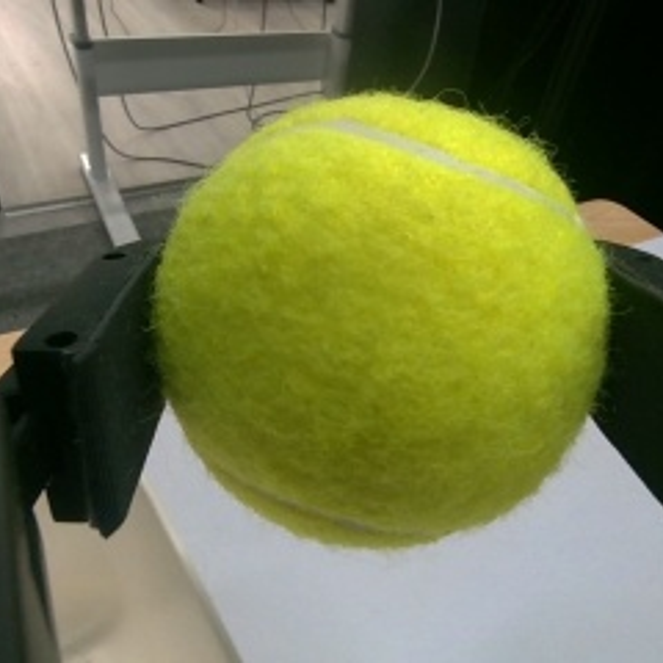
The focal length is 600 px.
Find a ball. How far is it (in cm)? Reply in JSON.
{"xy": [382, 313], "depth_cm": 7.6}
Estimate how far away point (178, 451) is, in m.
0.331
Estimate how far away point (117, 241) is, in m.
1.532
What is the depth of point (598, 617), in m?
0.297
